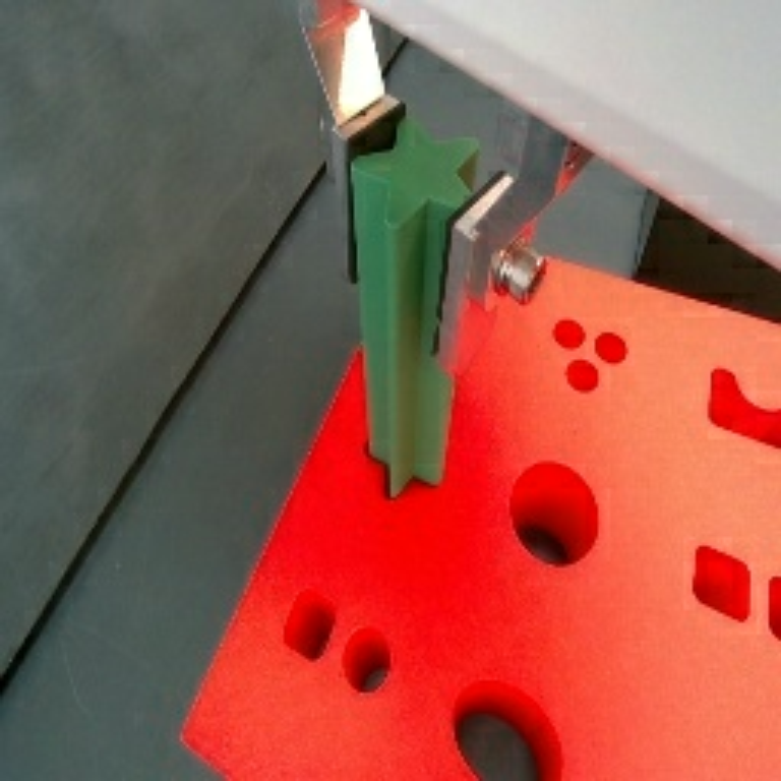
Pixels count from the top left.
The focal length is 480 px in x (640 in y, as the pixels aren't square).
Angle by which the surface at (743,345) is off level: 2 deg
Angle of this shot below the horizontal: 52 deg
